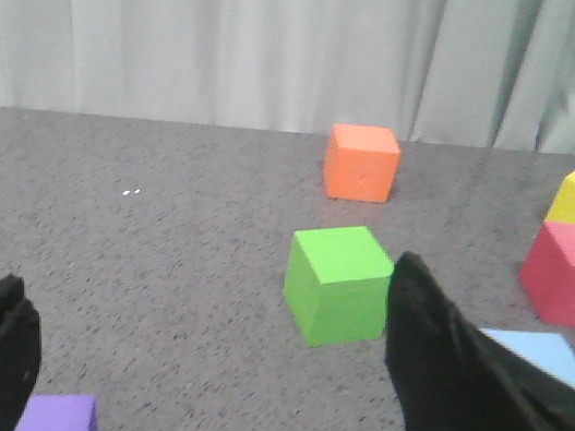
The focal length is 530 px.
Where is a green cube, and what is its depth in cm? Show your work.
Location: (337, 283)
Endpoints: (335, 228), (342, 342)
Apparent size = sqrt((342 - 335)**2 + (342 - 228)**2) = 114 px
True size ~ 8.5 cm
Depth = focal length * true size / apparent size = 530 * 8.5 / 114 = 39.5 cm
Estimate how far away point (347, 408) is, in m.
0.354
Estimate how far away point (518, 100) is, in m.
0.670
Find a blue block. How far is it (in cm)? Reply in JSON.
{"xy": [537, 350], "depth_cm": 32.7}
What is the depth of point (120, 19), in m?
0.647
